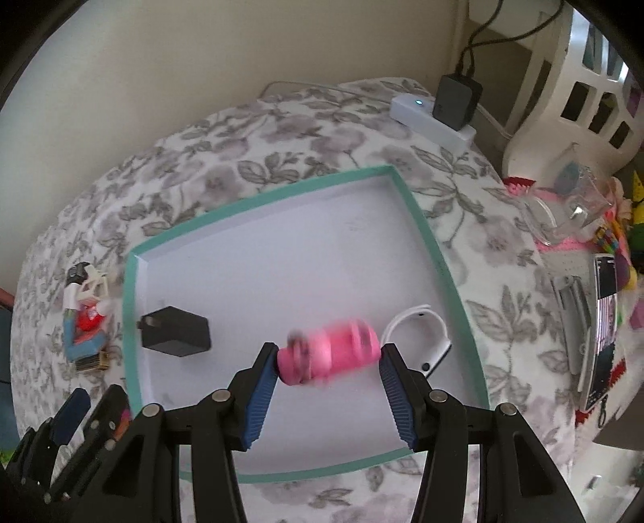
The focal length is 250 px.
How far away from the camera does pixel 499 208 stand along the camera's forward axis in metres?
0.220

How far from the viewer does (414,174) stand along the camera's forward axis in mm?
241

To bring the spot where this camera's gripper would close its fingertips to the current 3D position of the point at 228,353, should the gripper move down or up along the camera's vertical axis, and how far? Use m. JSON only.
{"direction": "down", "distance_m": 0.023}

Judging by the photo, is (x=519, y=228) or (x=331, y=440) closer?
(x=331, y=440)

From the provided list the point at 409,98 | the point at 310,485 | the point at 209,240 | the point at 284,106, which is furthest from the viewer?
the point at 284,106

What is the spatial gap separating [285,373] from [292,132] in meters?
0.298

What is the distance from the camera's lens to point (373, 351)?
0.104 m

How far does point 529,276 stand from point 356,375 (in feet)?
0.655

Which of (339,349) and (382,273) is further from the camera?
(382,273)

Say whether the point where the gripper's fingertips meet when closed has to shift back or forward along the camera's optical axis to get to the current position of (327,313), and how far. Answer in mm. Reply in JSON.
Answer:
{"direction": "forward", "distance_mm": 68}

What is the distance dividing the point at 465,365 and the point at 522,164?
27.5cm

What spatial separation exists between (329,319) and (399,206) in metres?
0.125

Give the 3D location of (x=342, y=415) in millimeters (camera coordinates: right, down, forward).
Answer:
(12, 100, 170)

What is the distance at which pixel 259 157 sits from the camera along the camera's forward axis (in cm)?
26.8

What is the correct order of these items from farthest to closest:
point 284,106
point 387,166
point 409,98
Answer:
1. point 284,106
2. point 409,98
3. point 387,166

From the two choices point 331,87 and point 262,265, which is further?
point 331,87

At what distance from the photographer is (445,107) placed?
8.27 inches

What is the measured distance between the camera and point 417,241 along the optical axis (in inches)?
8.13

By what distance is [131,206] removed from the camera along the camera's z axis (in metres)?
0.273

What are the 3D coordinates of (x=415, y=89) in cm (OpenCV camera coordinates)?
(15.5, -33.7, 31.0)

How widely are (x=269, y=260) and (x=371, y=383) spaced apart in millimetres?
136

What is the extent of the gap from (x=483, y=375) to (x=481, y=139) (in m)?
0.392

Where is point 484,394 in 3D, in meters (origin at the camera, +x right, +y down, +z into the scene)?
(0.115, 0.081, 0.141)

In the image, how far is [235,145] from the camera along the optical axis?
0.937 ft

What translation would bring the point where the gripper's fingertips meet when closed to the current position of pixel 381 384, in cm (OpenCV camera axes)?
(4.1, 4.0, 4.6)

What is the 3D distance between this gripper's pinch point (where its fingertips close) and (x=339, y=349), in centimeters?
3.0

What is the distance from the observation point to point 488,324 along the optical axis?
18.2 cm
